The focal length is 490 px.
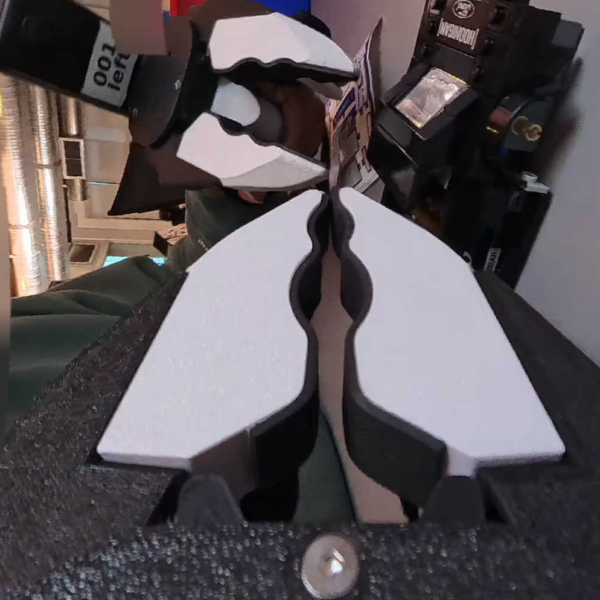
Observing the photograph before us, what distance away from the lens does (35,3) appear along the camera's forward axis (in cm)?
20.8

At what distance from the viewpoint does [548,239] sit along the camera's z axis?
0.468 ft

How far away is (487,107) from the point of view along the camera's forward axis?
0.418 feet

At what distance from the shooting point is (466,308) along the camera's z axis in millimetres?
86

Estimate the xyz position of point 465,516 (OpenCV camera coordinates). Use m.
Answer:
(0.020, 0.024, 0.060)

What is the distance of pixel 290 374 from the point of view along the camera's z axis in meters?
0.078

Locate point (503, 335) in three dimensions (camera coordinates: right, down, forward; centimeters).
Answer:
(3.5, 0.5, 8.1)

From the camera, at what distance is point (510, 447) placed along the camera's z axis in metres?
0.067

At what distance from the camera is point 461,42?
133 millimetres

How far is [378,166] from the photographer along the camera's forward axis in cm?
17.0

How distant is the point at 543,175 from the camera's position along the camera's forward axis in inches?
5.65
